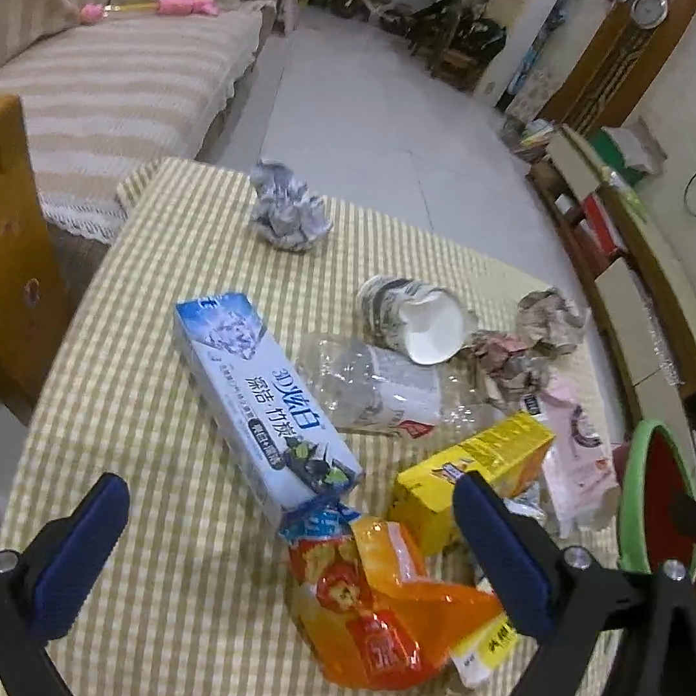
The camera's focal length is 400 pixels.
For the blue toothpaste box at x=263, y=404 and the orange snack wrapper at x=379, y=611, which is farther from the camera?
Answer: The blue toothpaste box.
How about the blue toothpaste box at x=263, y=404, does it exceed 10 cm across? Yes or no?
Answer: No.
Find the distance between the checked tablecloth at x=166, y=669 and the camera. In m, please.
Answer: 0.17 m.
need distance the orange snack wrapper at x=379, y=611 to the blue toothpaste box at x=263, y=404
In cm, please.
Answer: 12 cm.
